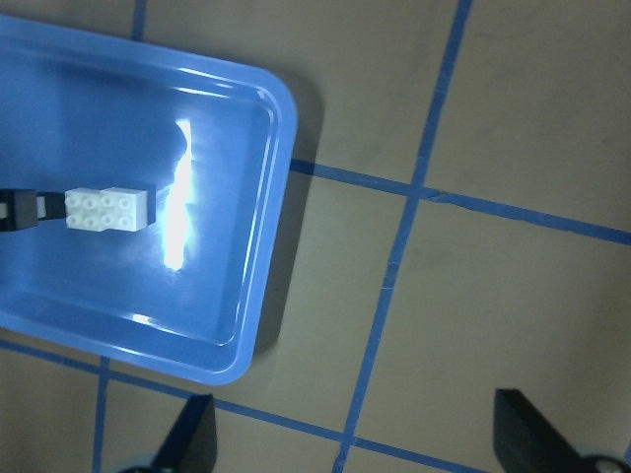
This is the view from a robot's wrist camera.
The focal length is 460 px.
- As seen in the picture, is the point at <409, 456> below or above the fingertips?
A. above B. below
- B
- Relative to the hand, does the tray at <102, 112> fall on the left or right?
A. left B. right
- A
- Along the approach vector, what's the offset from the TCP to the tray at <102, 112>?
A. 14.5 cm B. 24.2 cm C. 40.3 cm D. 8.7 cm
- B
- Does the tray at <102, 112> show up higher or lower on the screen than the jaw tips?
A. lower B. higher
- B
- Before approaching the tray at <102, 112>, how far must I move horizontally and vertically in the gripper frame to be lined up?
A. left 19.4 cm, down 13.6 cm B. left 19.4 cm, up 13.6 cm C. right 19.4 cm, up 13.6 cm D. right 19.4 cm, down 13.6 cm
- B
